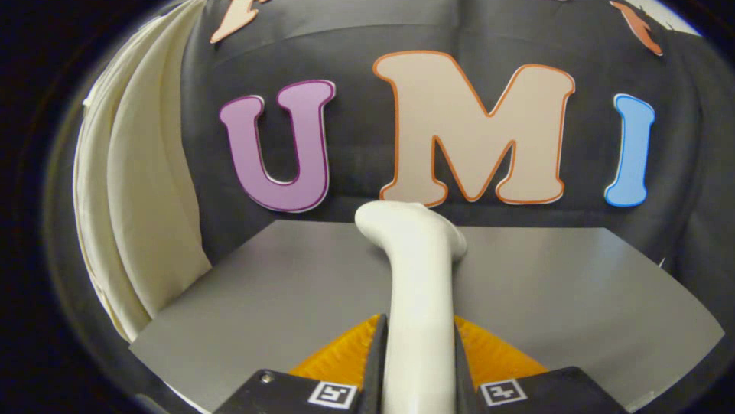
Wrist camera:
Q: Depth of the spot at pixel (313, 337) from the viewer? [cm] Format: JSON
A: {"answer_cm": 15.6}
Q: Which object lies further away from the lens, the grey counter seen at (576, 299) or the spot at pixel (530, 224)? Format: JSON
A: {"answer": "spot at pixel (530, 224)"}
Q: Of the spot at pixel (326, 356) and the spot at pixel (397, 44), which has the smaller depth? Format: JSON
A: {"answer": "spot at pixel (326, 356)"}
